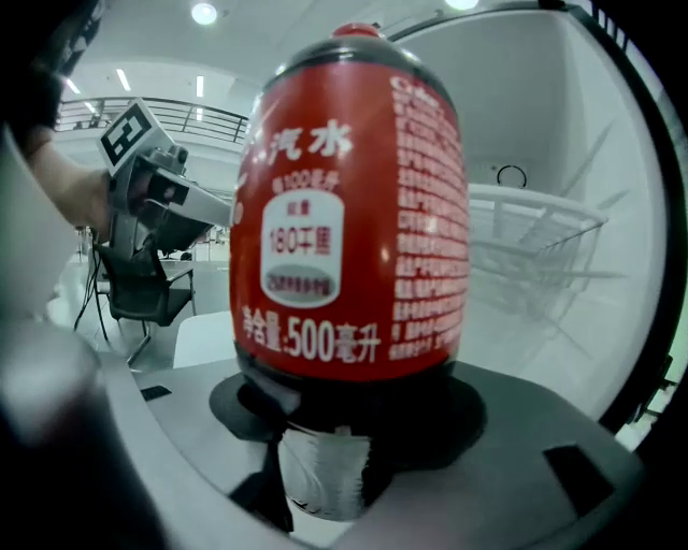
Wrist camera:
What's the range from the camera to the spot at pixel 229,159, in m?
That's 2.869 meters.
